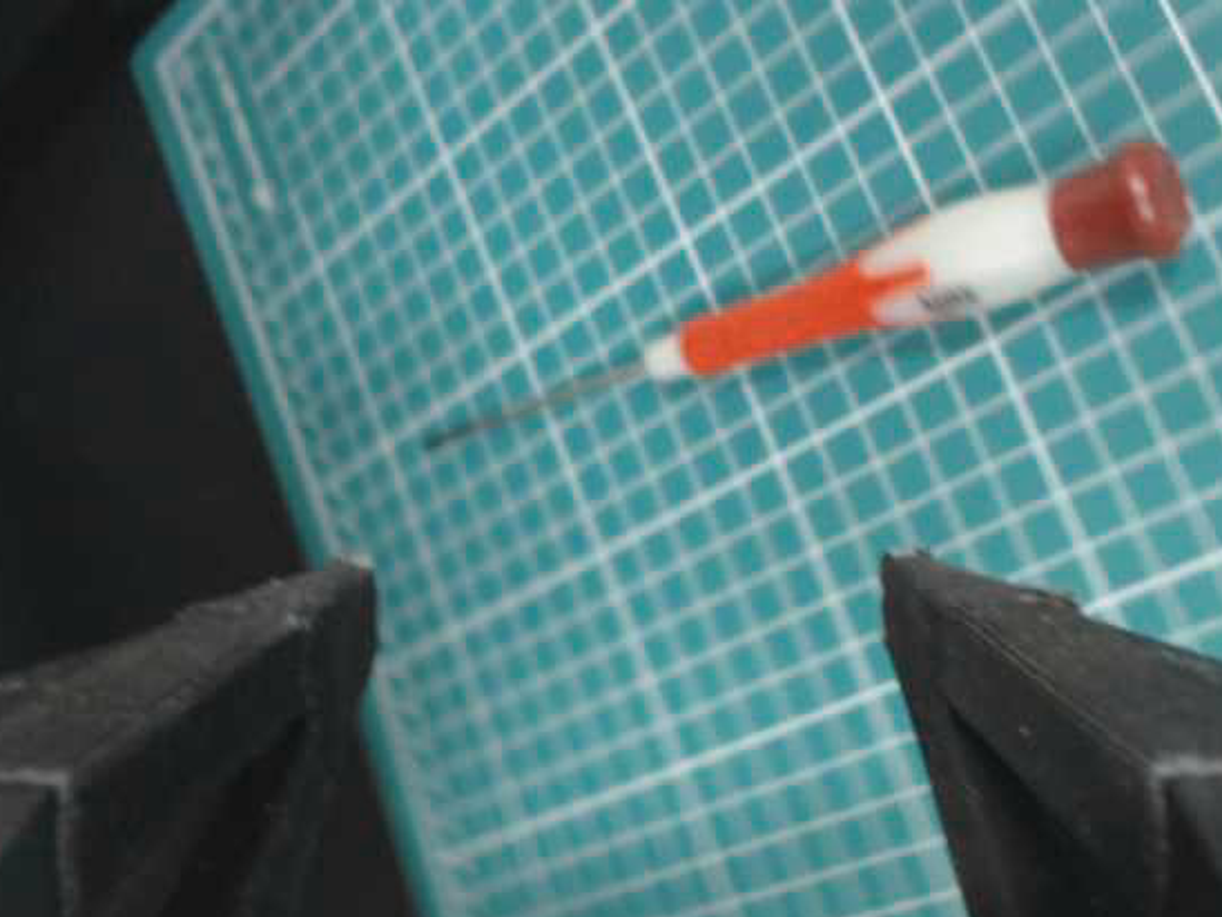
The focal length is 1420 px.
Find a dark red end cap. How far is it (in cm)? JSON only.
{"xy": [1122, 210], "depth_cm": 21.9}
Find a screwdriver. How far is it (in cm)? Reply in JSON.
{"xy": [988, 251], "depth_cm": 23.9}
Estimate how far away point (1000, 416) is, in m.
0.253
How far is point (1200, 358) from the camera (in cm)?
23.1
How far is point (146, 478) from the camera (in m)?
0.404
